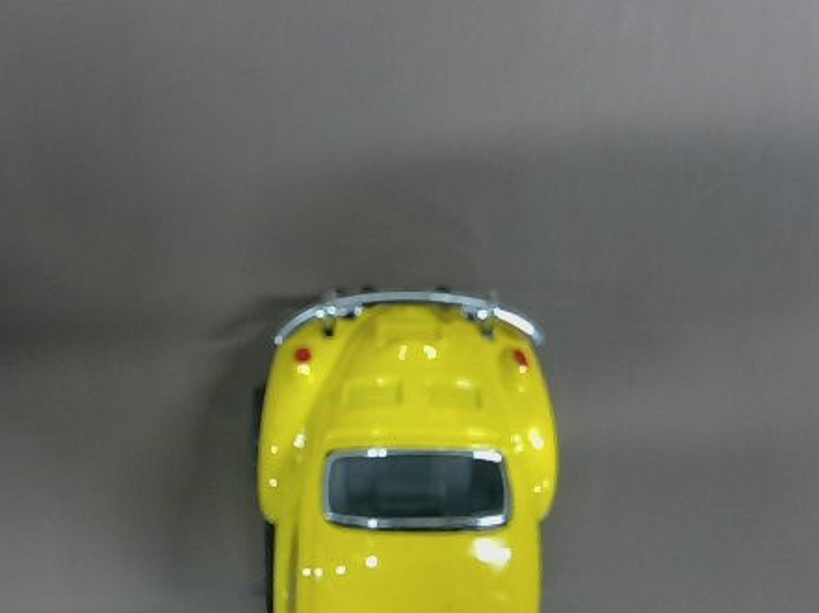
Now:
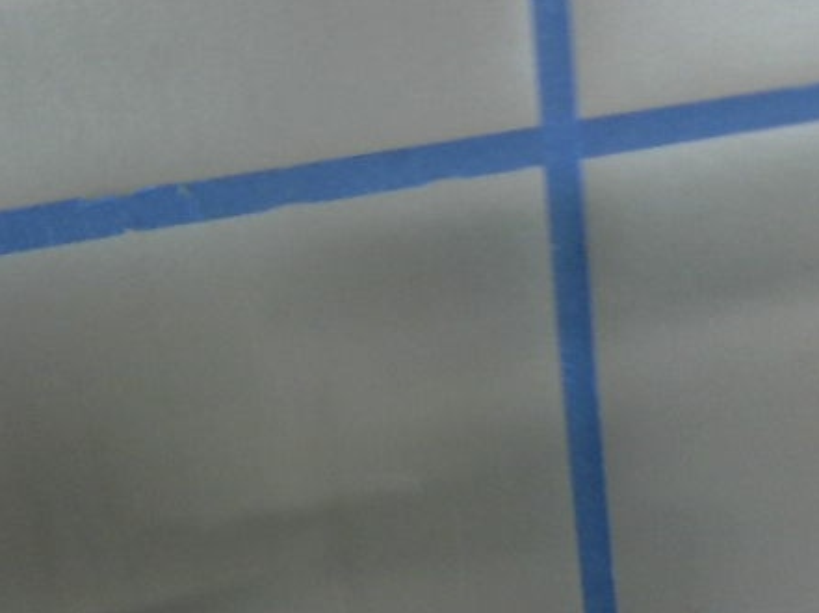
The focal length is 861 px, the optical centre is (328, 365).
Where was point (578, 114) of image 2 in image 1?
out of view
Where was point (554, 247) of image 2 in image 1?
out of view
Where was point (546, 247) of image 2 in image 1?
out of view
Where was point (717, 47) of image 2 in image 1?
out of view
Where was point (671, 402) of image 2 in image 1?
out of view
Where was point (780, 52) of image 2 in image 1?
out of view
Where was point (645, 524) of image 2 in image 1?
out of view
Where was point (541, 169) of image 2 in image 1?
out of view
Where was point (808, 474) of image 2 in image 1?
out of view
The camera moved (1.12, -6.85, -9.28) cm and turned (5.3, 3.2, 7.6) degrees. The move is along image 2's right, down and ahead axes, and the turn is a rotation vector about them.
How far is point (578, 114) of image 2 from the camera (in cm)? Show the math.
Same point in image 1: out of view, so can't triangulate
Depth by eye ≈ 21.4 cm
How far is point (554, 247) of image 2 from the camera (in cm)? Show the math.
Same point in image 1: out of view, so can't triangulate
Depth by eye ≈ 22.1 cm
